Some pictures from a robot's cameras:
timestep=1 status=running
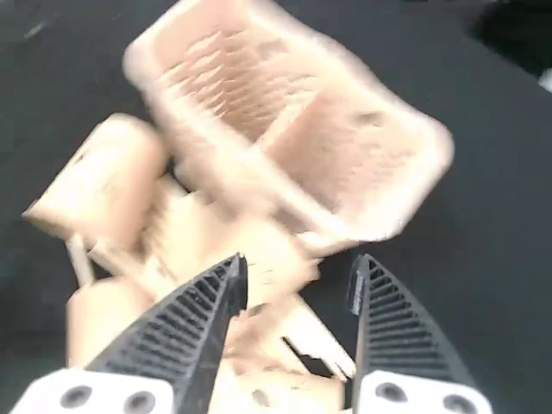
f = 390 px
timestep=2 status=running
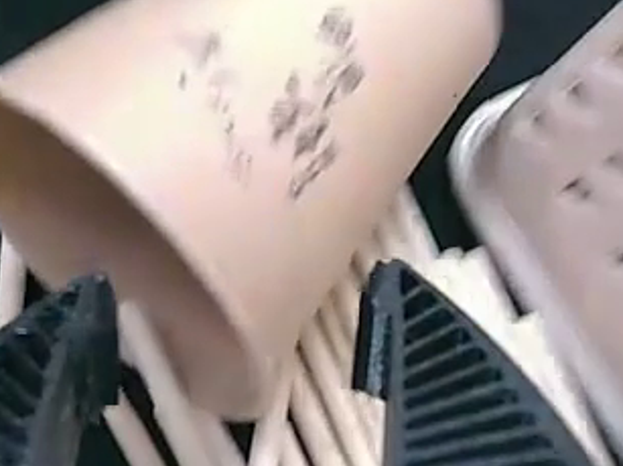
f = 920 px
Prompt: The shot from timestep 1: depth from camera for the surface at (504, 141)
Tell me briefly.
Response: About 361 mm from the camera.

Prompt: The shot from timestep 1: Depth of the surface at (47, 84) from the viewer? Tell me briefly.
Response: Around 338 mm.

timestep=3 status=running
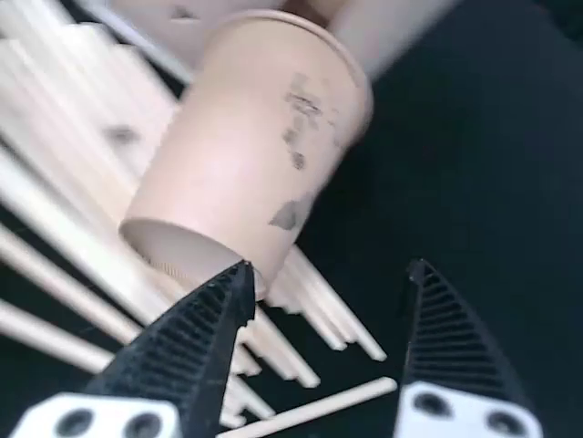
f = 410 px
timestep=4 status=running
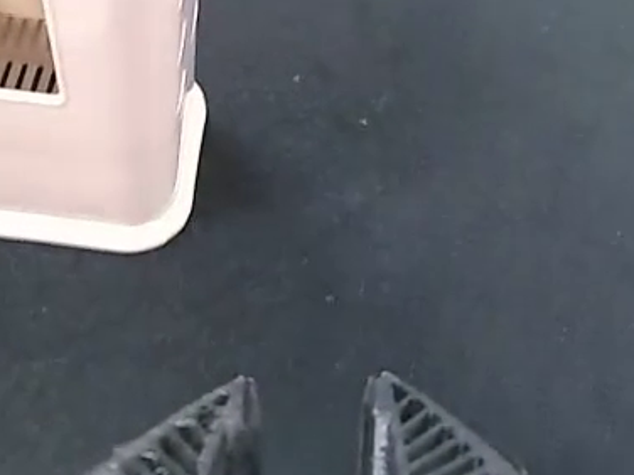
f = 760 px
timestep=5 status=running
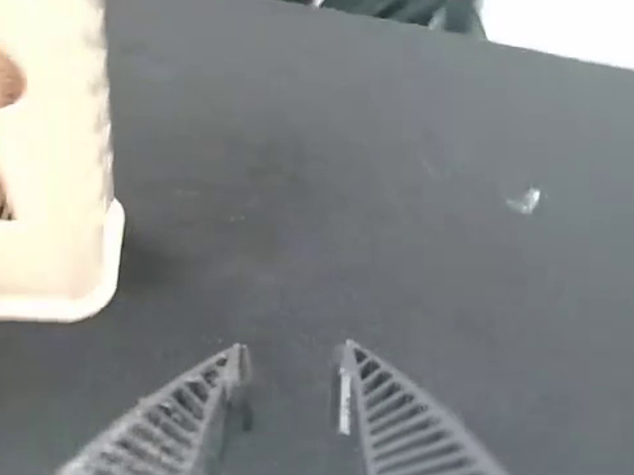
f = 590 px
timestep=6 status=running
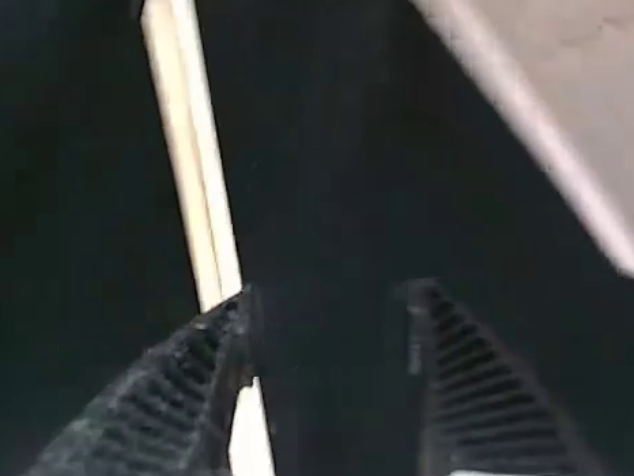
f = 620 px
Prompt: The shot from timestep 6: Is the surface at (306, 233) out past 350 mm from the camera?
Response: Nope.

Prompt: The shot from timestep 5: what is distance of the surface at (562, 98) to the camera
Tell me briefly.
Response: About 369 mm from the camera.

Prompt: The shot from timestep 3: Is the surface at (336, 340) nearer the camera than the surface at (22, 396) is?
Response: Nope.

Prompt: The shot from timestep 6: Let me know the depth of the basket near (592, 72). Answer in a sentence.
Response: I'd say 164 mm.

